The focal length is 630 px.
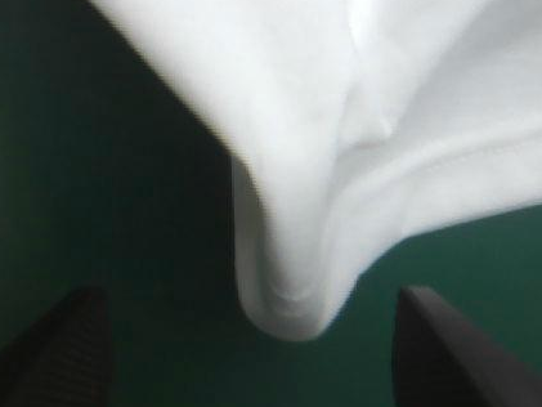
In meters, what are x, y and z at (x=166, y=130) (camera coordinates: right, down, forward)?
(-0.025, -0.017, 0.151)

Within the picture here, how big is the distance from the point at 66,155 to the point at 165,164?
0.023m

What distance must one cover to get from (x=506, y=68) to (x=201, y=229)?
8.6 centimetres

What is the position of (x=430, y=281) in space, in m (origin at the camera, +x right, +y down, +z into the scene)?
(0.042, 0.021, 0.172)

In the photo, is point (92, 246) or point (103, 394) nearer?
point (103, 394)

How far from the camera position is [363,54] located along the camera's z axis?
0.148 m

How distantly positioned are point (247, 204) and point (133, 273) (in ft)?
0.112

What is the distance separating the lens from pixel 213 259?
6.35 inches

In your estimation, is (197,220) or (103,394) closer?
(103,394)

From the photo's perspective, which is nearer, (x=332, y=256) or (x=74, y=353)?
(x=74, y=353)

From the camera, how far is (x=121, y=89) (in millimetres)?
146

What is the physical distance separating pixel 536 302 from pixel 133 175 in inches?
4.47

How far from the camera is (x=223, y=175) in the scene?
15.6 cm

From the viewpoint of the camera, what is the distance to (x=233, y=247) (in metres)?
0.161

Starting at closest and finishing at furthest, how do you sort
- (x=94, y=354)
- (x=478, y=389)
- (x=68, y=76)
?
(x=478, y=389)
(x=94, y=354)
(x=68, y=76)

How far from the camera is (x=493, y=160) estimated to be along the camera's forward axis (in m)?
0.164

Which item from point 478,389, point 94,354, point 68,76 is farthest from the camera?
point 68,76

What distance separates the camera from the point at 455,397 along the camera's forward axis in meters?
0.093

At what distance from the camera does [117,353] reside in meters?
0.164

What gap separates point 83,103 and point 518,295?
125 mm

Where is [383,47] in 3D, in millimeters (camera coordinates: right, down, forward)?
(26, -37, 148)

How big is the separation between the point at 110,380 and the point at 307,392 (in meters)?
0.071

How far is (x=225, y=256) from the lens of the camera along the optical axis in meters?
0.162
